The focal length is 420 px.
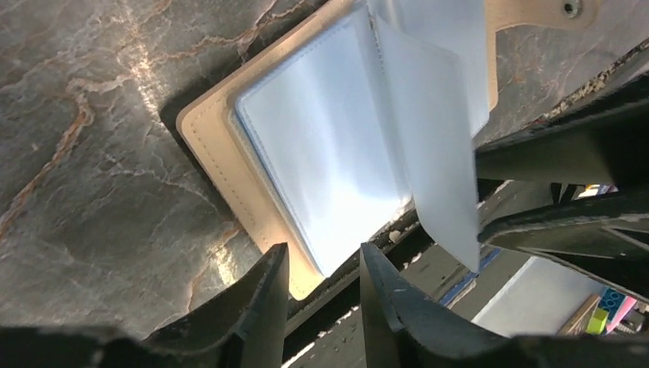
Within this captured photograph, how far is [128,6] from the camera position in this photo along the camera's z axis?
0.11 metres

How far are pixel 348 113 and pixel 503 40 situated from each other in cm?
12.4

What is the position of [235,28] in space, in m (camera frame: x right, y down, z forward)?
(-0.027, -0.046, 0.126)

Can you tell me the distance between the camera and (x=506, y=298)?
0.38 m

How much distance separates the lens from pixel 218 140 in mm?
127

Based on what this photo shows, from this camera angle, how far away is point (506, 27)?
0.22 meters

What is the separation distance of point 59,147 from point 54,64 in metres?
0.02

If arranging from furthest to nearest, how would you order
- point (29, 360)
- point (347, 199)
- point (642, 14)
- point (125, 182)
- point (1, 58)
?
point (642, 14) > point (347, 199) > point (125, 182) > point (1, 58) > point (29, 360)

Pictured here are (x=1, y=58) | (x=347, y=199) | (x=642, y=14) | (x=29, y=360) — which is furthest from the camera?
(x=642, y=14)

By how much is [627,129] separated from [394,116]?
82mm

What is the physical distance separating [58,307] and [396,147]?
0.455ft

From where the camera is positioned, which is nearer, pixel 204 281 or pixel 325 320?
pixel 204 281

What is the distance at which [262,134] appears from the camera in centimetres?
13.3

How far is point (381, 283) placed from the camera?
0.337ft

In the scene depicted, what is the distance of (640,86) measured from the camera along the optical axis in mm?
134

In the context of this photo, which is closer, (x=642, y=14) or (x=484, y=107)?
(x=484, y=107)

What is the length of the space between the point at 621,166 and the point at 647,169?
1.1 centimetres

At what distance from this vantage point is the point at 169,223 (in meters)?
0.13

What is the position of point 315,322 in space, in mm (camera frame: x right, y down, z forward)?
(-5, 71, 211)

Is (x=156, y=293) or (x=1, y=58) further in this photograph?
(x=156, y=293)

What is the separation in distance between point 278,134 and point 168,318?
0.247 feet

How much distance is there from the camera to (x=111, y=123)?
0.11m

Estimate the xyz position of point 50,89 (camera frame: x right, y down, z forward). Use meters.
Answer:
(-0.066, -0.023, 0.101)
